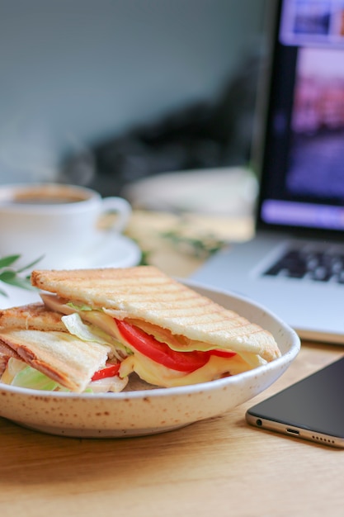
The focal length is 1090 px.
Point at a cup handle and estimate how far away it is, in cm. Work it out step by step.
Position in the image: (119, 211)
Endpoints: (110, 196), (124, 229)
Span in the image = sqrt((124 - 110)^2 + (229 - 196)^2) = 36 px
Physical span ≈ 3.1 cm
Depth = focal length * physical span / span in the image = 1090 * 3.1 / 36 = 93.9 cm
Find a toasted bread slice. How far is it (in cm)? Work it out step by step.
Position in the image: (157, 305)
Endpoints: (34, 271), (276, 345)
Span in the image = sqrt((276 - 34)^2 + (345 - 271)^2) = 253 px
Physical span ≈ 13.8 cm
Depth = focal length * physical span / span in the image = 1090 * 13.8 / 253 = 59.5 cm
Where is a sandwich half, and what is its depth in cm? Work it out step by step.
Position in the image: (156, 323)
Endpoints: (32, 281), (270, 360)
Span in the image = sqrt((270 - 32)^2 + (360 - 281)^2) = 251 px
Physical span ≈ 13.4 cm
Depth = focal length * physical span / span in the image = 1090 * 13.4 / 251 = 58.2 cm
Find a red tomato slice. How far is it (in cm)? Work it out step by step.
Position in the image: (165, 350)
Endpoints: (118, 328), (229, 357)
Span in the image = sqrt((229 - 118)^2 + (357 - 328)^2) = 115 px
Physical span ≈ 6.1 cm
Depth = focal length * physical span / span in the image = 1090 * 6.1 / 115 = 57.8 cm
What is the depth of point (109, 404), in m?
0.521
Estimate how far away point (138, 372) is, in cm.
57.9
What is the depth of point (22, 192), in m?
0.974
